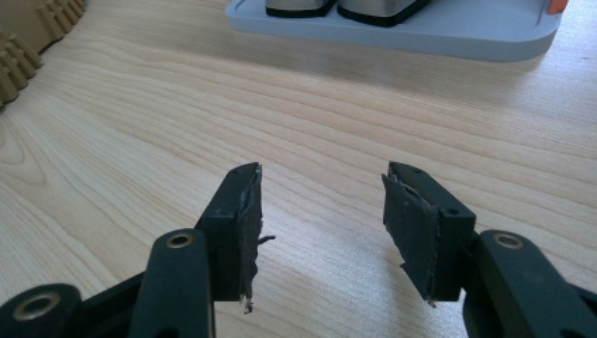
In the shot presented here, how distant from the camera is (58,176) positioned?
19.6 cm

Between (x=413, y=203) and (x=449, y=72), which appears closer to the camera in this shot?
(x=413, y=203)

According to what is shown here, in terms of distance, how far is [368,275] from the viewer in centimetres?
11.8

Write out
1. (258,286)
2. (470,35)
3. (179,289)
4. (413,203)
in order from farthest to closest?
1. (470,35)
2. (258,286)
3. (413,203)
4. (179,289)

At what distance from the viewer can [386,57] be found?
0.196 m

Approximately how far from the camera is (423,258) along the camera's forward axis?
7.4 cm

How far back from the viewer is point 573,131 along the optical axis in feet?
0.445

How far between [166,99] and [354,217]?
165 mm

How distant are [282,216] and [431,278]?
0.265 ft

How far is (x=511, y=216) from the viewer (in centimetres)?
11.9

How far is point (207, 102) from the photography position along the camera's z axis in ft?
0.684

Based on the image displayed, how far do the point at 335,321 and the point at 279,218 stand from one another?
0.050m

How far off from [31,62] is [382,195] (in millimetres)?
364

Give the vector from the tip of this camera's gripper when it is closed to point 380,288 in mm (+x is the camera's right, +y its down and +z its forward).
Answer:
(22, 38, 2)

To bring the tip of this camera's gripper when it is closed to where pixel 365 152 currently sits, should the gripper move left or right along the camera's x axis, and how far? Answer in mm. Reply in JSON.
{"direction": "right", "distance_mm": 25}

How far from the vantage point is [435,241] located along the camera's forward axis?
0.224 feet

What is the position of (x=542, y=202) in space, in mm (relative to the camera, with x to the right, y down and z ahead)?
(97, 13, 120)

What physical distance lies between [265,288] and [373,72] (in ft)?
0.460

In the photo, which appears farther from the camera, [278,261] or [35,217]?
[35,217]

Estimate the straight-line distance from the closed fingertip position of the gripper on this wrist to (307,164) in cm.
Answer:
4.6

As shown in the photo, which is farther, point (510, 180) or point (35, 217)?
point (35, 217)

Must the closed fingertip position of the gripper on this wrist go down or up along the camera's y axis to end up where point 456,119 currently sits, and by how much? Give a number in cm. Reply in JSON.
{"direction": "up", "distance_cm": 3.2}

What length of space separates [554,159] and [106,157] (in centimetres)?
24.2

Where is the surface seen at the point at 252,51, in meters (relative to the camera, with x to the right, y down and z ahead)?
(-0.035, -0.090, 0.236)

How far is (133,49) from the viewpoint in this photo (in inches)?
11.25

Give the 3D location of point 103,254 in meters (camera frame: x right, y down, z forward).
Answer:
(-0.096, 0.042, 0.150)

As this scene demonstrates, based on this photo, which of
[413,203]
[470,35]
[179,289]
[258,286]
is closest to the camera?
[179,289]
